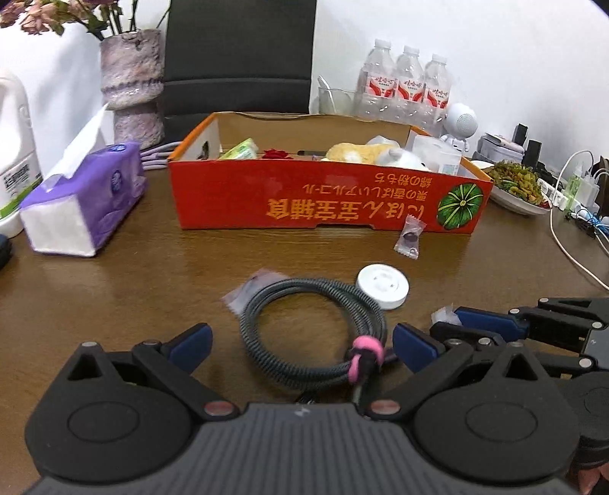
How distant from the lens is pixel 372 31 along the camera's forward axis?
1.420ft

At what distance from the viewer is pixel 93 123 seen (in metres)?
0.22

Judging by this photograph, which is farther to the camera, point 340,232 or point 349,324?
point 340,232

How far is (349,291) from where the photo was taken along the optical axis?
0.20 metres

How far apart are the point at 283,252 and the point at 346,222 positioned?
0.07 m

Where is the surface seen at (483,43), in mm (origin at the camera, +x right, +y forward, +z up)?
(420, 421, 495)

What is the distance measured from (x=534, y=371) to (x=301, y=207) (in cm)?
22.2

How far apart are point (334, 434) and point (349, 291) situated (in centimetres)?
14.8

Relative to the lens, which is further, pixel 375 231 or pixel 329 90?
pixel 329 90

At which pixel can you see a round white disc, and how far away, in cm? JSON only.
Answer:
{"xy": [382, 285], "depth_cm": 20.7}

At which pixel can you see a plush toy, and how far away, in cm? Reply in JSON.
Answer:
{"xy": [365, 152], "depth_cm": 32.0}

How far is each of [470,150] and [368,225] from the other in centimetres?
53.5

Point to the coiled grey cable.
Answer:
[312, 331]

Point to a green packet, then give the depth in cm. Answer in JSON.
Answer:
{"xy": [239, 150], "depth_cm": 30.5}

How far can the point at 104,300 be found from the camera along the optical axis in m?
0.18

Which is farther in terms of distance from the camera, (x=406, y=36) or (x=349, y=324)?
(x=406, y=36)

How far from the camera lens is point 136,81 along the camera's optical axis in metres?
0.37

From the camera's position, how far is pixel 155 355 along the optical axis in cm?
8.1

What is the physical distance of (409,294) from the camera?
0.21 metres

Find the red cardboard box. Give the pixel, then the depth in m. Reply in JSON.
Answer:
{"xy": [324, 201], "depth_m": 0.253}

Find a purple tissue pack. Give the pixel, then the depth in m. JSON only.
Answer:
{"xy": [83, 201], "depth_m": 0.187}

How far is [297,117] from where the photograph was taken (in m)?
0.41

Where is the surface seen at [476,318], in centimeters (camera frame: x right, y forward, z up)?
(11.7, 16.4, -4.2)
